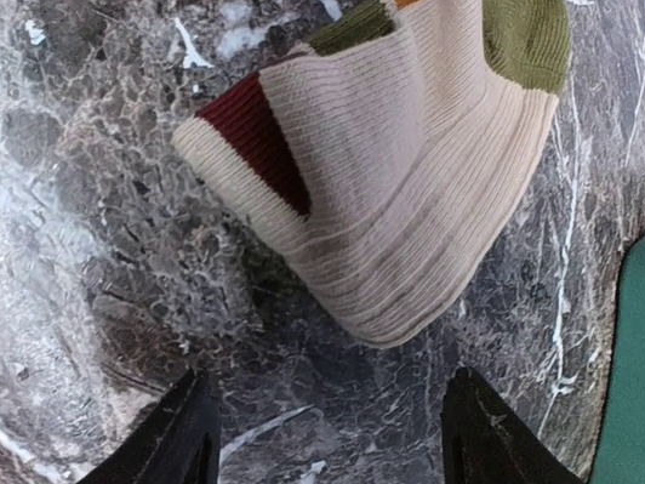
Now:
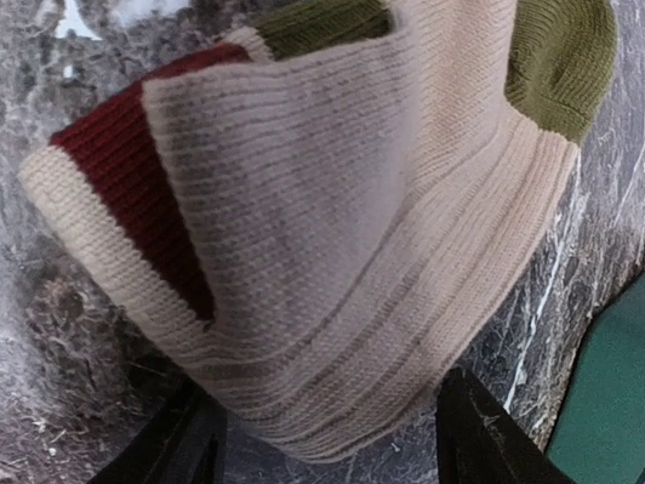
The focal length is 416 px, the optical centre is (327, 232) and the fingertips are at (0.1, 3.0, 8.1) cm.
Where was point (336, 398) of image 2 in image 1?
[397, 274]
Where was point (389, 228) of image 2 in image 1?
[419, 158]
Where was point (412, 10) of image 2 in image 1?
[409, 17]
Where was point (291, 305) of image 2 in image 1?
[358, 192]
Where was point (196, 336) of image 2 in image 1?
[299, 226]
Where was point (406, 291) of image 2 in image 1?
[436, 202]
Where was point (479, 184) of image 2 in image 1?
[481, 132]
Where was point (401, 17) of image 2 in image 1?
[400, 22]
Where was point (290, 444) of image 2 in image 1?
[369, 322]
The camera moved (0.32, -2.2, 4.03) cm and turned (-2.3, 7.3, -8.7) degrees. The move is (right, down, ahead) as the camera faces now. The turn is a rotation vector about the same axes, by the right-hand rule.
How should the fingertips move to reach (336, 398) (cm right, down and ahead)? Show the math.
Match in image 1: (397, 274)
Lens distortion: small
Without the rotation = (397, 274) rotated by (2.3, -7.3, 8.7) degrees = (338, 263)
Shift in y = 263 - 398 = -135 px
Pixels from centre = 263 - 232 = 31 px
Depth = (focal length * move down - pixels from centre * move ahead) / shift = (416 * (-2.2) - 31 * 4.03) / (-135) = (-915.2 - 124.93) / (-135) = -1040.13 / (-135) = 7.7 cm
Right of the camera = (x - centre x) * depth / focal length = (336 - 327) * 7.7 / 416 = 0.2 cm
Down from the camera = (y - centre y) * depth / focal length = (398 - 232) * 7.7 / 416 = 3.1 cm
From the fingertips = (right, down, depth) - fingertips = (0.2, 3.1, 7.7) - (0.1, 3.0, 8.1) = (0.1, 0.1, -0.4) cm
Between the fingers? yes
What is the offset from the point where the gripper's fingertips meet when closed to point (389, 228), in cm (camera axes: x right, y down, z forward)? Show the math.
Match in image 1: (419, 158)
Lens distortion: small
Without the rotation = (419, 158) rotated by (2.3, -7.3, 8.7) degrees = (376, 153)
Shift in y = 153 - 228 = -75 px
Pixels from centre = 153 - 232 = -79 px
Depth = (focal length * move down - pixels from centre * move ahead) / shift = (416 * (-2.2) - (-79) * 4.03) / (-75) = (-915.2 - (-318.37)) / (-75) = -596.83 / (-75) = 8.0 cm
Right of the camera = (x - centre x) * depth / focal length = (389 - 327) * 8.0 / 416 = 1.2 cm
Down from the camera = (y - centre y) * depth / focal length = (228 - 232) * 8.0 / 416 = -0.1 cm
From the fingertips = (right, down, depth) - fingertips = (1.2, -0.1, 8.0) - (0.1, 3.0, 8.1) = (1.1, -3.1, -0.1) cm
Between the fingers? no
